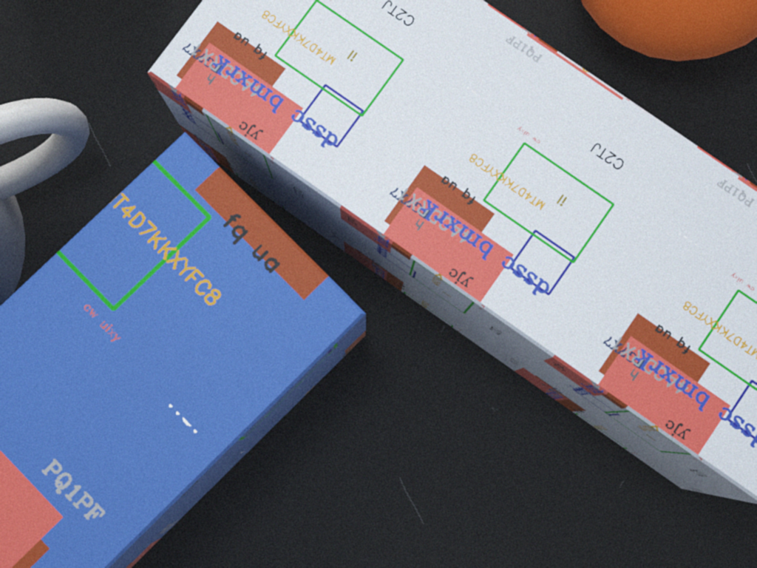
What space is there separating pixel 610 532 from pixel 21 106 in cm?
22.2

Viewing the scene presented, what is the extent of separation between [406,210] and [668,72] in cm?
13.4

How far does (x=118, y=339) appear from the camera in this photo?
284 mm

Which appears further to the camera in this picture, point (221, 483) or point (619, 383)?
point (221, 483)

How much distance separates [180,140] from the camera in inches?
11.47

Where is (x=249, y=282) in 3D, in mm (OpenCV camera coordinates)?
(-34, 0, 287)

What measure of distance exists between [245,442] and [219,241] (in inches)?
2.37

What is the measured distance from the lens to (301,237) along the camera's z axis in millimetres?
361

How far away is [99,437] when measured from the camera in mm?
281

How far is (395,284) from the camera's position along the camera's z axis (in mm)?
353

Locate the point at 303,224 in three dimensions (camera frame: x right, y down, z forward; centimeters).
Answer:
(-2.5, -2.0, 36.1)

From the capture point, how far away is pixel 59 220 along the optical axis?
14.20 inches

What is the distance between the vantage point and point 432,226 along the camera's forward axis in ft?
0.938

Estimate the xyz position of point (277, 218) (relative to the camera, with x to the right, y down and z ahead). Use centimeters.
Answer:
(-3.4, -2.2, 36.2)

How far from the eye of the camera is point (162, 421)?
0.924 ft

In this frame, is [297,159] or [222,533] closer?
[297,159]

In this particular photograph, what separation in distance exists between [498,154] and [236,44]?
0.251 ft

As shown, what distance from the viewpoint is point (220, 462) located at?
0.970 feet

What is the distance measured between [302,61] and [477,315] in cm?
8.4

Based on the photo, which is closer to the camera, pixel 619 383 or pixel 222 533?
pixel 619 383

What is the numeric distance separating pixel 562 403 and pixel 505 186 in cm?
9.4
